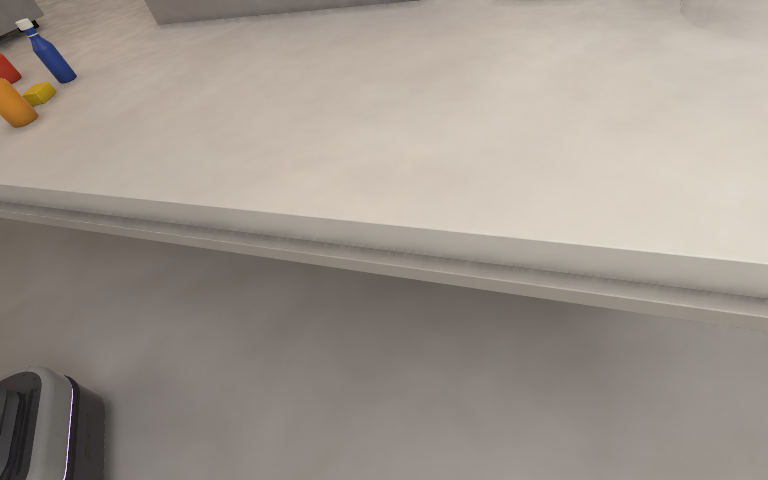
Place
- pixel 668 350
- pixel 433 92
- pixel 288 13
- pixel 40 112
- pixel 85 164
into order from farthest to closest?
pixel 668 350 > pixel 288 13 > pixel 40 112 > pixel 85 164 > pixel 433 92

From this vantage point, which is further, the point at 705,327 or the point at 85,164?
the point at 705,327

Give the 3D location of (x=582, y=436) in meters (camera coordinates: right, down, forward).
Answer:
(0.516, 0.511, 1.005)

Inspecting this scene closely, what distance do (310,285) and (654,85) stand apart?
1233 mm

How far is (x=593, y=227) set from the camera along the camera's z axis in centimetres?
38.8

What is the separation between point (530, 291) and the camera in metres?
0.424

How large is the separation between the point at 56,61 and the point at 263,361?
100.4cm

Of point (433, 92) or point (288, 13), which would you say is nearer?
point (433, 92)

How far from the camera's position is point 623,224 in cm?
38.4

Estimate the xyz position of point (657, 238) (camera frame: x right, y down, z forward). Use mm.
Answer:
(259, -1, 366)

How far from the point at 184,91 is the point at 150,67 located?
234 mm

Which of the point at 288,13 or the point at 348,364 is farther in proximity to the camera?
the point at 348,364

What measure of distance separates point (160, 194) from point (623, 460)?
3.843 ft

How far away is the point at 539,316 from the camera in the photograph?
124.7 centimetres

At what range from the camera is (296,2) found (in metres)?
1.015

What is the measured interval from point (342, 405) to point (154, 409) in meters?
0.637

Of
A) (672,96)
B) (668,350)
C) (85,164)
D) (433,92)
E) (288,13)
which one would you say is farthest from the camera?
(668,350)

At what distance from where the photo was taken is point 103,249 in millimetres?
1873

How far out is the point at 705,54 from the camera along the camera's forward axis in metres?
0.558

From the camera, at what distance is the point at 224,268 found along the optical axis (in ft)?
5.388

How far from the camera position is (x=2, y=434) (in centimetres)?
97.4

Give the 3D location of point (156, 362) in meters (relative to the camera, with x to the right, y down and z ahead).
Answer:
(-0.817, 0.440, 1.387)

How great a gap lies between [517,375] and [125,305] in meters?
1.540
